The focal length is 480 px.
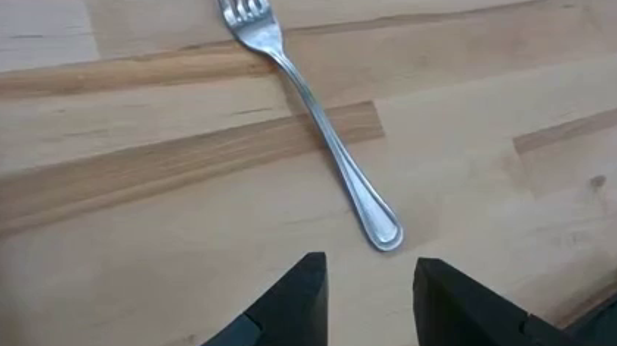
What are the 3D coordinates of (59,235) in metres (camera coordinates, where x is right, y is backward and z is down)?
(-0.104, -0.201, 0.026)

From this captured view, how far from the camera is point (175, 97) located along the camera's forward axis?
9.00 inches

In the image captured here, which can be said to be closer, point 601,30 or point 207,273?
point 207,273

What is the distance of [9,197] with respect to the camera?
19.8 centimetres

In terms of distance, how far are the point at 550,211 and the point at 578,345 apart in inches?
9.67

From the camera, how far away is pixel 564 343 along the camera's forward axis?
6.3 cm

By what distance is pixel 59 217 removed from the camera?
0.202m

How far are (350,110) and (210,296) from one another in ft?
0.389

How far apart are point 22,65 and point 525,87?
0.274m

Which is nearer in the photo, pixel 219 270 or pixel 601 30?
pixel 219 270

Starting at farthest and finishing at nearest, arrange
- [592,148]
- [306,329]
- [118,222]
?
[592,148] → [118,222] → [306,329]

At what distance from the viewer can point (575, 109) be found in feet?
1.008

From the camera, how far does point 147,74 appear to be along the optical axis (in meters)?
0.227

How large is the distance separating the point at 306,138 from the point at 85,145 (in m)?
0.102

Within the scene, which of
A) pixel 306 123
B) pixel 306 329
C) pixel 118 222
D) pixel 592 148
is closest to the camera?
pixel 306 329

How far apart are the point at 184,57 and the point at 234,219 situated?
82 mm

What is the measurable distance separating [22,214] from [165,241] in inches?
2.24

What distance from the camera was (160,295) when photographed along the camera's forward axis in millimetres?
207

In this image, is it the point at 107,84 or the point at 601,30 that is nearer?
the point at 107,84

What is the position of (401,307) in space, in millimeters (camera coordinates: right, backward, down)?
(48, -240, 69)

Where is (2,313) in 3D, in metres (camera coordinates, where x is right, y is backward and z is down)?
(-0.120, -0.188, 0.055)

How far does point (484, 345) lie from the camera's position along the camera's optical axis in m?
0.067

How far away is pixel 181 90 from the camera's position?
230mm
